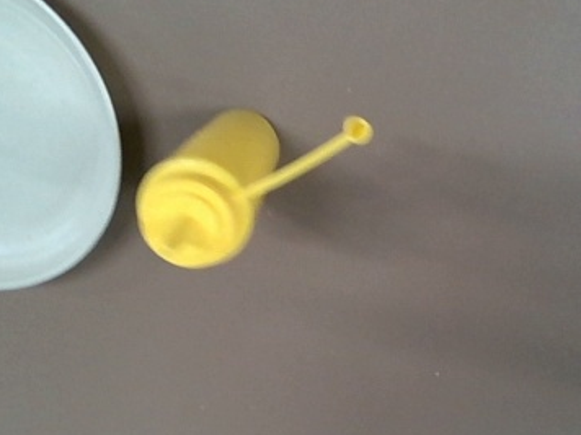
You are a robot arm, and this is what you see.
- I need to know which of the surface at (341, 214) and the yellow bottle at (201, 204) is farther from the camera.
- The surface at (341, 214)
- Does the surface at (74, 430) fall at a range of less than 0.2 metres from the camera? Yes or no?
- No
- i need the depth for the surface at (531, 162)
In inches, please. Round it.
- 15 inches
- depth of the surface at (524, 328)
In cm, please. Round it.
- 42 centimetres
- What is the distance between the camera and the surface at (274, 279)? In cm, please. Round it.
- 43 centimetres
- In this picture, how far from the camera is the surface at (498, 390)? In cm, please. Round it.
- 44 centimetres
